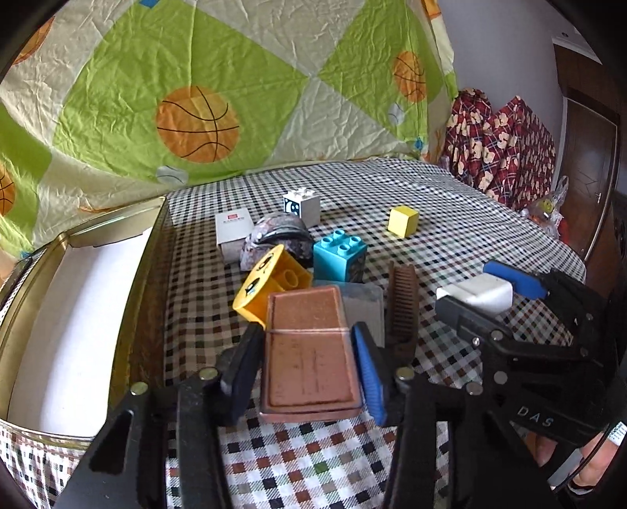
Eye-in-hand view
**how far pixel (426, 241) from pixel (294, 197)
I need it in cm.**
16.4 centimeters

**What distance separates pixel (294, 197) from the camera? I need it in cm.**
26.4 centimeters

**What's the range from the camera to pixel (328, 194)? I need it in cm.**
36.7 centimeters

**Calculate the distance from pixel (218, 262) to pixel (313, 363). I need it in cm.**
16.7 centimeters

**Taking depth into account, what's the distance between pixel (300, 450) and pixel (240, 450)? I need it in cm.**
3.2 centimeters

**Which one is more in the foreground, pixel (218, 262) or pixel (300, 450)?**
pixel (300, 450)

